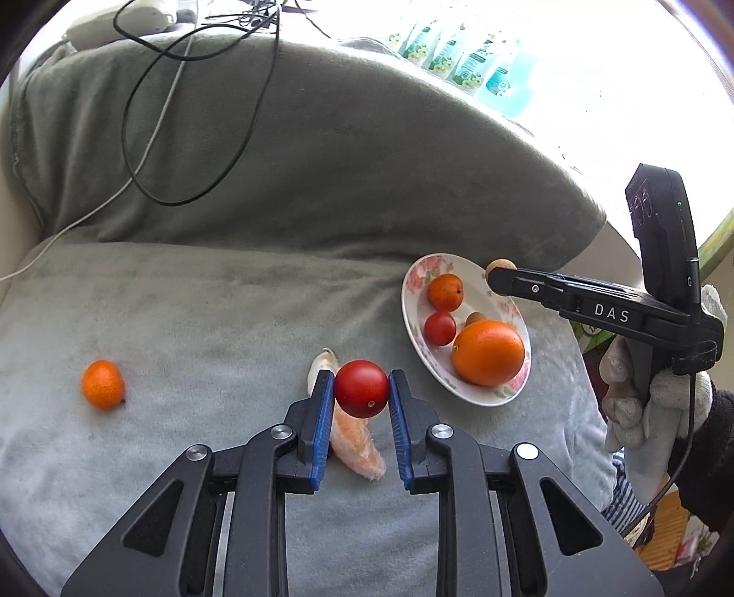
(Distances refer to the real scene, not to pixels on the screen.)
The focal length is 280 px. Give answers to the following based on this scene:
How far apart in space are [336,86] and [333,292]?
186mm

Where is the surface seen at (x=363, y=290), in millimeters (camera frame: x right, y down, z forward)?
(1, -14, 281)

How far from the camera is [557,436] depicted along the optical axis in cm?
27.5

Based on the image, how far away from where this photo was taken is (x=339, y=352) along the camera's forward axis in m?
0.240

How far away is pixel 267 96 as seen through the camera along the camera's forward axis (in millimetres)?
164

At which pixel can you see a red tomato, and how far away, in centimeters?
(362,388), 10.7 centimeters

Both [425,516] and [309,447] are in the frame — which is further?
[425,516]

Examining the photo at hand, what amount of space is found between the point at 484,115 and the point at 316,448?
0.289 m

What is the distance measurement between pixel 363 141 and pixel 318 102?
0.055 m

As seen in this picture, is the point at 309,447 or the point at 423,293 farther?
the point at 423,293

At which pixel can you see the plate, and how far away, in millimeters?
(415, 280), 286 millimeters

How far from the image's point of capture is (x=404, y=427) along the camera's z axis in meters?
0.081

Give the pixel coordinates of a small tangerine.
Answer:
[102, 385]

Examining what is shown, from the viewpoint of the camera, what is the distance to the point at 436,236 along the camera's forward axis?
332 mm

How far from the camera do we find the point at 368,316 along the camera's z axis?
270mm

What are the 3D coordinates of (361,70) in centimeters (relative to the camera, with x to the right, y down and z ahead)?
(0.0, -17.8, 16.1)

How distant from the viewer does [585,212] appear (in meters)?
0.319

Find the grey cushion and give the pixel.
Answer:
(206, 312)

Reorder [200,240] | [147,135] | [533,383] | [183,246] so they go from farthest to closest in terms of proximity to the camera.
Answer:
[533,383], [200,240], [183,246], [147,135]

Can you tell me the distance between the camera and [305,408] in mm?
89

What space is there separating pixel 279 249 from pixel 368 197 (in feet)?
0.361
